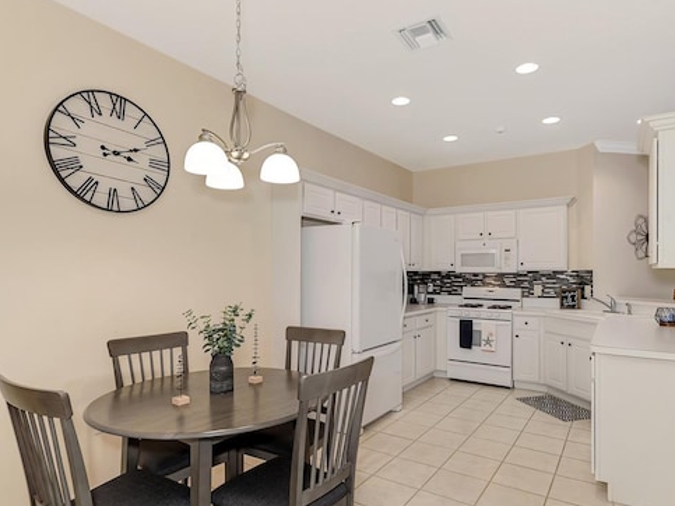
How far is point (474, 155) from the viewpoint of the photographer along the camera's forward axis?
210 inches

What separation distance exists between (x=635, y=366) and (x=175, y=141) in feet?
10.3

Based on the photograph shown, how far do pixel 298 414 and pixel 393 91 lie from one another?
9.04ft

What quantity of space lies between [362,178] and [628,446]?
3.59 m

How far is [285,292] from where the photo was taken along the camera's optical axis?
3.59 metres

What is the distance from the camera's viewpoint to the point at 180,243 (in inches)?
118

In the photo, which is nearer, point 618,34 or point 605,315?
point 618,34

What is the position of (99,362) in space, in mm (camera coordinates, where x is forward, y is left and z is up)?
(2551, 1364, -636)

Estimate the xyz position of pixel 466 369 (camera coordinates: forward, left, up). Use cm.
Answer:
(502, -152, -138)

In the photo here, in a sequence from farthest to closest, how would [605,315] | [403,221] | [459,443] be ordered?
1. [403,221]
2. [605,315]
3. [459,443]

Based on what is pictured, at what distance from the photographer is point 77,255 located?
2.49 m

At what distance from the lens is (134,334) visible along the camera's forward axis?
271 centimetres

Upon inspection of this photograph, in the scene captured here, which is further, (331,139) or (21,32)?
(331,139)

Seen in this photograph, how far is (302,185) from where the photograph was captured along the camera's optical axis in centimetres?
362

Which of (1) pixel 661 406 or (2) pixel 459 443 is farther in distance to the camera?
(2) pixel 459 443

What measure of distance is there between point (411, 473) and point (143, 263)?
2215 millimetres

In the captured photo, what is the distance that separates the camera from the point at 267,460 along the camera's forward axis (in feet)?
7.06

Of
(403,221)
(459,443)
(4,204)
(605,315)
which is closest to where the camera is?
(4,204)

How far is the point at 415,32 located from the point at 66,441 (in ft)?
8.67

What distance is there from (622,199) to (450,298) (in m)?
2.28

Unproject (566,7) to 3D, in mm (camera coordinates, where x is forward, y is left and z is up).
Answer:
(2387, -1254, 1335)

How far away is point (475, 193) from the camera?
18.5 feet

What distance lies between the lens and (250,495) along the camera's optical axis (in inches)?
66.9
